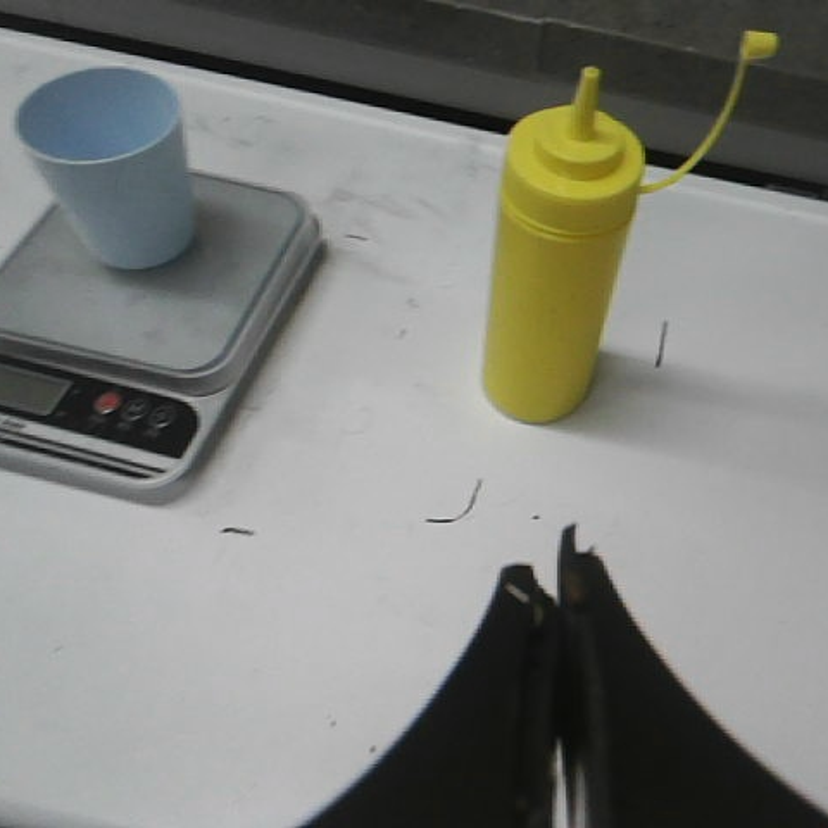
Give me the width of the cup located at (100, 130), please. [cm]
Roughly 6.7 cm
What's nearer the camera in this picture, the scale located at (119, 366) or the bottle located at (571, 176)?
The bottle
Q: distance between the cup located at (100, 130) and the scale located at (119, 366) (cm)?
Roughly 12.4 cm
